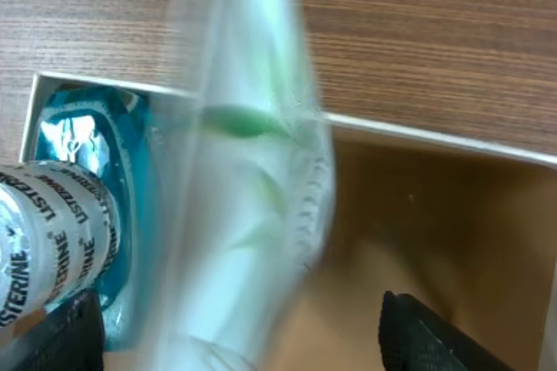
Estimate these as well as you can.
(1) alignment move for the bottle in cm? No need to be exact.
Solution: left: 4 and up: 2
